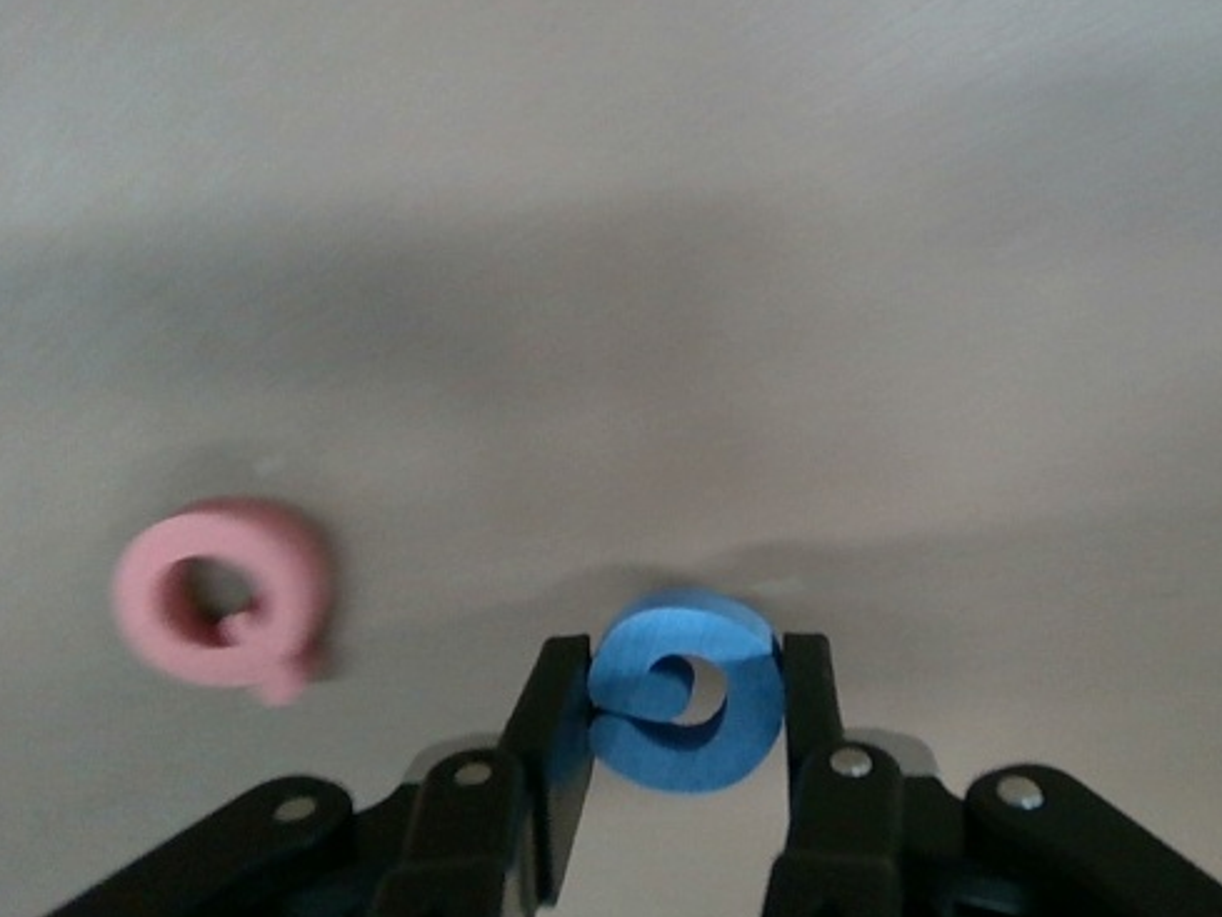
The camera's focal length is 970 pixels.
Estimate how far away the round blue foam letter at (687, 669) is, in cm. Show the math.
True span ≈ 3.2 cm
Endpoints: (687, 588), (687, 793)
Apparent span = 793 − 588 = 205 px
Depth = focal length × true span / apparent span = 970 × 3.2 / 205 = 15.1 cm
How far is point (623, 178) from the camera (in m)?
0.162
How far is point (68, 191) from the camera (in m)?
0.160
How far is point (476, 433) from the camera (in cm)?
17.0
